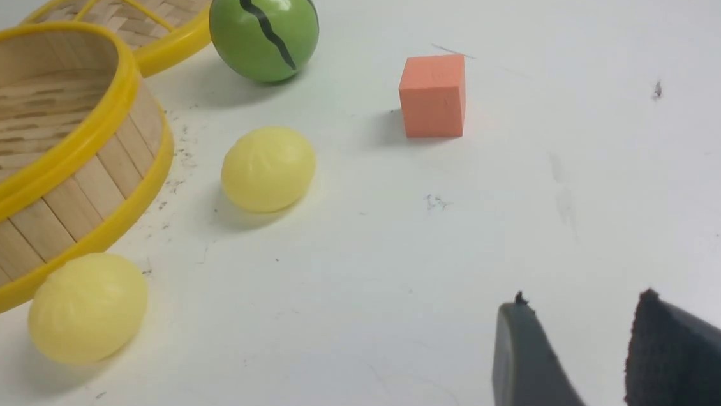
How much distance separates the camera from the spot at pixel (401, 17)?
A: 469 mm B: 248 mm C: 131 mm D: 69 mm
A

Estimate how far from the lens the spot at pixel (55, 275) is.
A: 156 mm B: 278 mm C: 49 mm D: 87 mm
B

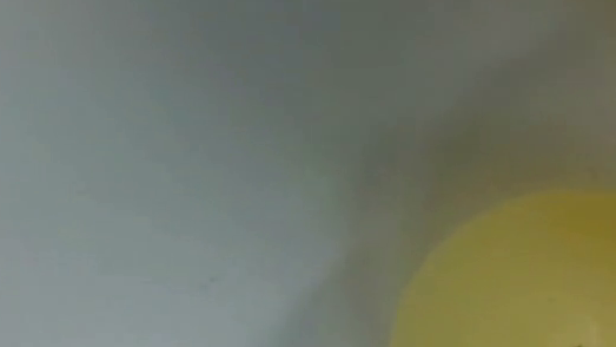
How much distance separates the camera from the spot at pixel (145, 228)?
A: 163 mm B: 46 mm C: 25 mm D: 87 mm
A

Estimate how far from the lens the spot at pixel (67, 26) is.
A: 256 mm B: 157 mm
B

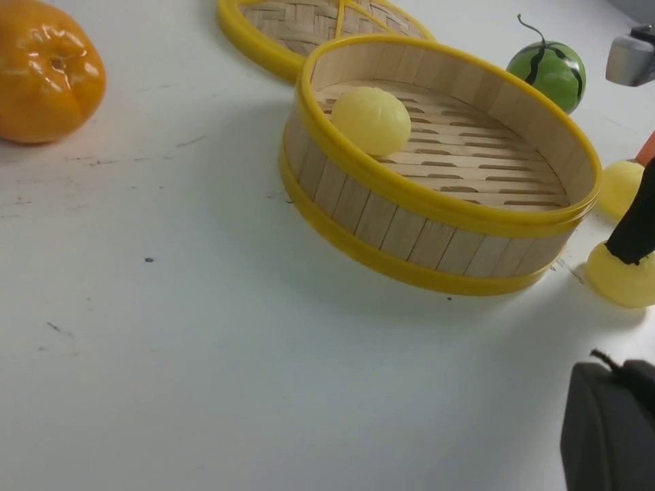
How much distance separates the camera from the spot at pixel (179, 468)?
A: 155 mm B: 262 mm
B

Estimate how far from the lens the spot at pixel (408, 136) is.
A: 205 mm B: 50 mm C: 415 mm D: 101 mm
C

